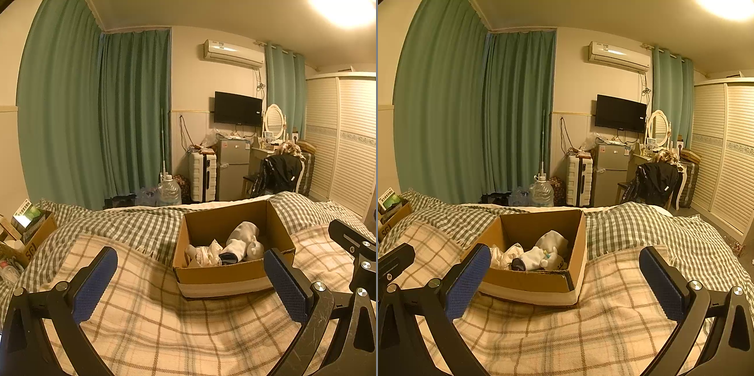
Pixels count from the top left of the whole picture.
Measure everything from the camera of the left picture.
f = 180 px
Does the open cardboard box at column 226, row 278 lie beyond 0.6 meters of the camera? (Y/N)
N.
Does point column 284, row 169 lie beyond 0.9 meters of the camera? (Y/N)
Y.
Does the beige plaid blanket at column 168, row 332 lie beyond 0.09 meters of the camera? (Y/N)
Y.
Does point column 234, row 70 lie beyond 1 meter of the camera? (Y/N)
Y.
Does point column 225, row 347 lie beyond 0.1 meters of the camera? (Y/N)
Y.
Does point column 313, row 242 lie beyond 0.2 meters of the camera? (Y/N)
Y.
